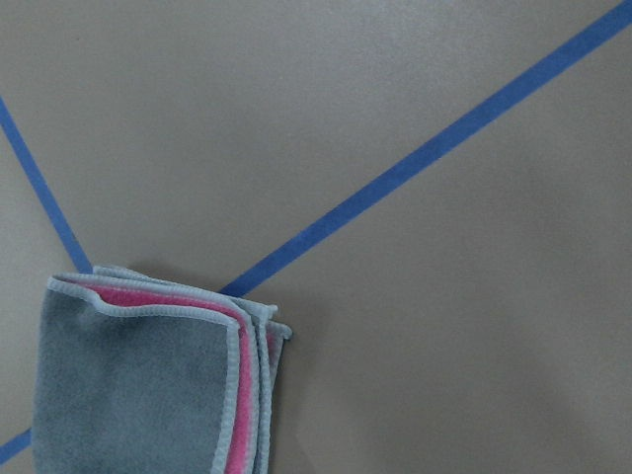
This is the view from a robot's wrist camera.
Question: Estimate how far the spot at (70, 452) lies from the spot at (357, 234) in the physical scene.
Answer: Straight line: 0.193 m.

Question: Next, the distance between the spot at (148, 109) and the spot at (118, 26).
Answer: 0.057 m

Question: depth of the spot at (148, 109)
Answer: Depth: 0.268 m.

Question: Between the spot at (118, 26) and the spot at (293, 387), which is nearer the lens?
Answer: The spot at (293, 387) sits closer.

